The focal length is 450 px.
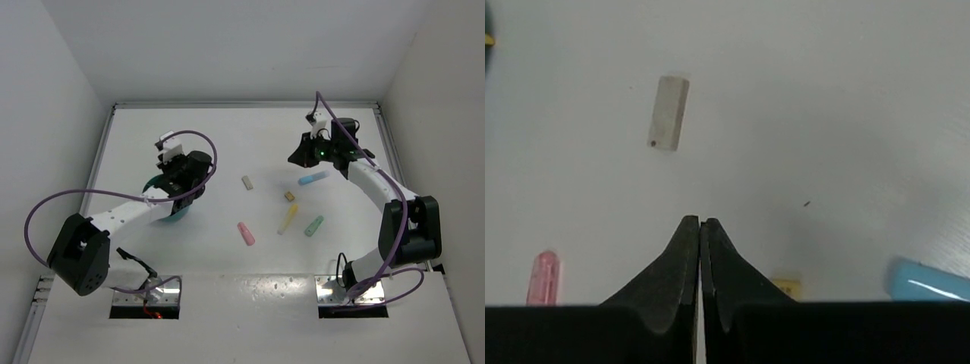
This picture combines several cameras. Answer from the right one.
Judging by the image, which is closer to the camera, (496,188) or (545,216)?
(545,216)

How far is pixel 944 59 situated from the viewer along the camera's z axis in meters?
0.266

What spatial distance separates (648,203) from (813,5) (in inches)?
7.22

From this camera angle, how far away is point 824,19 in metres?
0.297

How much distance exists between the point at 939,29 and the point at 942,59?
0.019 m

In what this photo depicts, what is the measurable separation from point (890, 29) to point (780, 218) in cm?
13.8

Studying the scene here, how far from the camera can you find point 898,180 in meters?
0.271

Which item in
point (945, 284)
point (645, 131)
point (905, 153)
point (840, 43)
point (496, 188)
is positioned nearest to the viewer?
point (945, 284)

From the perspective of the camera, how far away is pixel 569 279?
0.363 m

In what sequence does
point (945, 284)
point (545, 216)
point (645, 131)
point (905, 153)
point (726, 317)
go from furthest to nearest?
point (545, 216), point (645, 131), point (905, 153), point (945, 284), point (726, 317)

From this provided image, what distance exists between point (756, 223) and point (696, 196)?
0.049 m

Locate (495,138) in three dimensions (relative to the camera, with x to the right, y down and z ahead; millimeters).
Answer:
(-220, -41, 412)

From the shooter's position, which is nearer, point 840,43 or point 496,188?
point 840,43

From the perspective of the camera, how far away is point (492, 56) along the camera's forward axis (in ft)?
1.386

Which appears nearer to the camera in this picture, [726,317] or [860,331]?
[860,331]

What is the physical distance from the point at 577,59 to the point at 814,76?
208 millimetres

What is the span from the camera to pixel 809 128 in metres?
0.295

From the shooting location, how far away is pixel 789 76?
0.992 ft

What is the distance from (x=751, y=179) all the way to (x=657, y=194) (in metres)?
0.076

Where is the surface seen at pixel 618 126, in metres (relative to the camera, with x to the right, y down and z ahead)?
(-0.088, -0.045, 0.356)

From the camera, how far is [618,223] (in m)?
0.348

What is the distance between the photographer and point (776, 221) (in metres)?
0.299

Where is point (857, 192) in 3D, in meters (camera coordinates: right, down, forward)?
(0.080, 0.006, 0.280)
